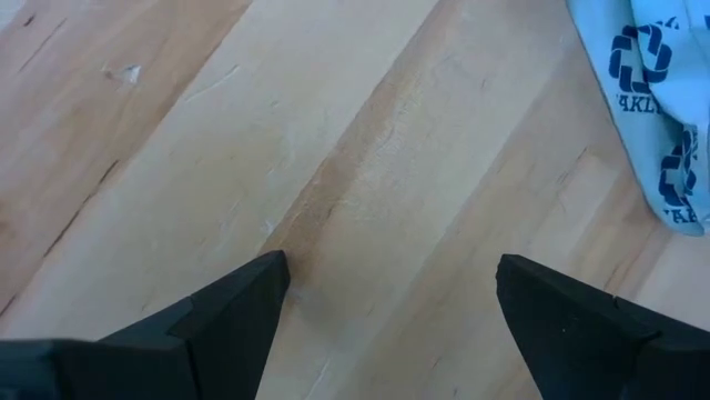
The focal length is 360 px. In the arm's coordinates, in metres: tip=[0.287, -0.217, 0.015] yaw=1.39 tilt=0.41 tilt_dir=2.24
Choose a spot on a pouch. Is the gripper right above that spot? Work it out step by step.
Pouch: pixel (655, 100)
Going straight down, the gripper lands at: (383, 261)
Offset right in the picture: about 0.097 m
Offset up in the picture: about 0.054 m
Picture right, in the arm's axes = (cos(yaw), sin(yaw)) = (cos(1.39), sin(1.39)) = (0.180, 0.984)
Picture up, in the arm's axes = (-sin(yaw), cos(yaw)) = (-0.984, 0.180)
Move = offset right * picture right + offset up * picture up = 0.097 * (0.180, 0.984) + 0.054 * (-0.984, 0.180) = (-0.036, 0.105) m
Goal = tip + move = (0.287, -0.217) + (-0.036, 0.105) = (0.251, -0.112) m
Length of the move = sqrt((-0.036)^2 + 0.105^2) = 0.111 m
Lined up (within 0.02 m)? 0.111 >= 0.02, so no
